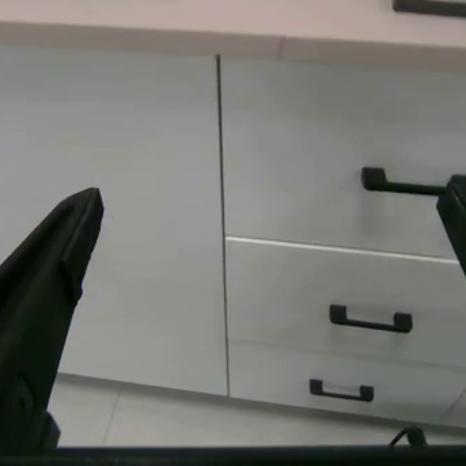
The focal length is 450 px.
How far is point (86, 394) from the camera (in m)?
0.833
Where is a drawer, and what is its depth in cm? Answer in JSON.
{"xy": [272, 371], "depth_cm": 70.4}
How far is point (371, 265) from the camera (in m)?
0.515
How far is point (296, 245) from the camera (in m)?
0.515
